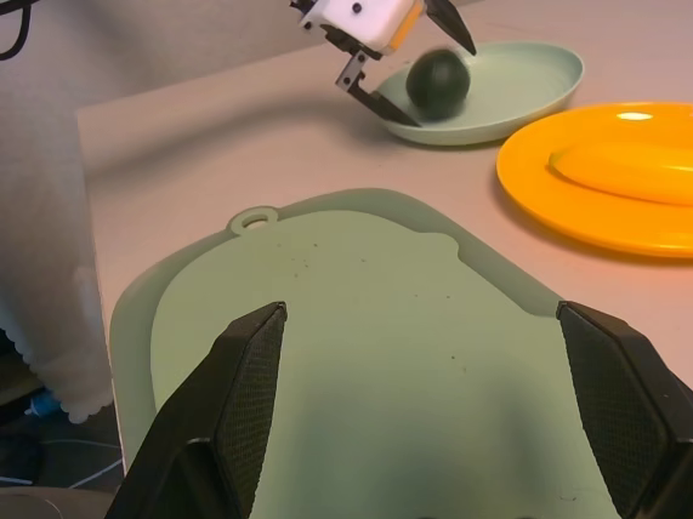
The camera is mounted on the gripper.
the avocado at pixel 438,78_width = 0.056 m
